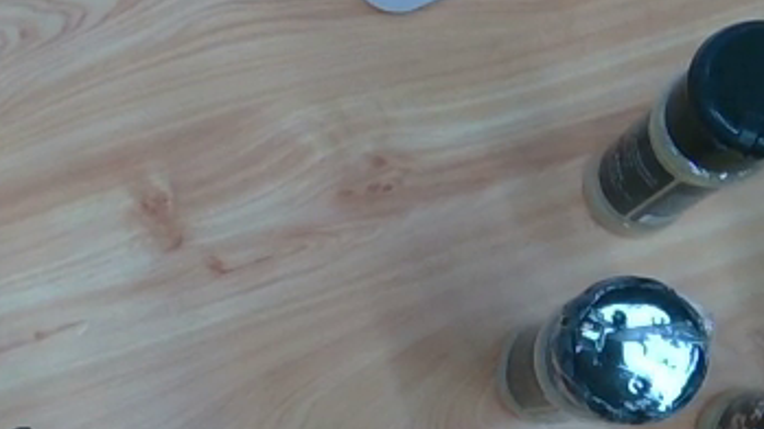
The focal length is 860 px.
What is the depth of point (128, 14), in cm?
35.9
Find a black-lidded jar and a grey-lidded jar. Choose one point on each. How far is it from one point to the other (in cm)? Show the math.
Black-lidded jar: at (751, 99), depth ≈ 24.0 cm
Grey-lidded jar: at (620, 357), depth ≈ 23.0 cm
Offset in the image plane ≈ 8.4 cm
Depth offset = 24.0 - 23.0 = 1.0 cm
Total distance = √(offset in the image plane² + depth offset²) = √(8.4² + 1.0²) = 8.5 cm
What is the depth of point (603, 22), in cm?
35.3
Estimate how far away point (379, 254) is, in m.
0.343
